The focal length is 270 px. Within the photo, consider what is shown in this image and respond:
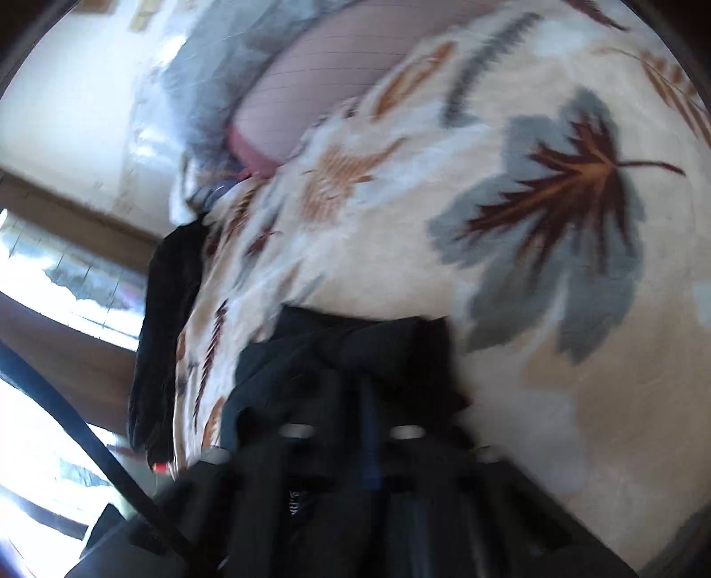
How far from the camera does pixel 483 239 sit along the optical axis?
12.5 cm

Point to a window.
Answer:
(40, 285)

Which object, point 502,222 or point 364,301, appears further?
point 364,301

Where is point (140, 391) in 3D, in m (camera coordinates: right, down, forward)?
(-0.549, 0.221, 0.528)

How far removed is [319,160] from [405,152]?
0.587 ft

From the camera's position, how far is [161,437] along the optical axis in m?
0.496

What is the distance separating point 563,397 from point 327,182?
0.968ft

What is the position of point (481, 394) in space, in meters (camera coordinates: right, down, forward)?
(0.055, 0.037, 0.102)

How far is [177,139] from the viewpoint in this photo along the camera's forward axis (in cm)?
49.7

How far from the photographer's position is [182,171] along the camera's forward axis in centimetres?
63.2

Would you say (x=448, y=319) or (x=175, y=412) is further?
(x=175, y=412)

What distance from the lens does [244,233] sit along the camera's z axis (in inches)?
19.94

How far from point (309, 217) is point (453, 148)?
0.176 meters

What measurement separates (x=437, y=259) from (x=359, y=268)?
0.064 metres

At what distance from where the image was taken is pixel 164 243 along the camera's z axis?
2.223 feet

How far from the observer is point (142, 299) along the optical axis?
40.62 inches

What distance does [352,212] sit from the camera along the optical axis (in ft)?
0.731

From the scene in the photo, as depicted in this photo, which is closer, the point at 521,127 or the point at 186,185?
the point at 521,127
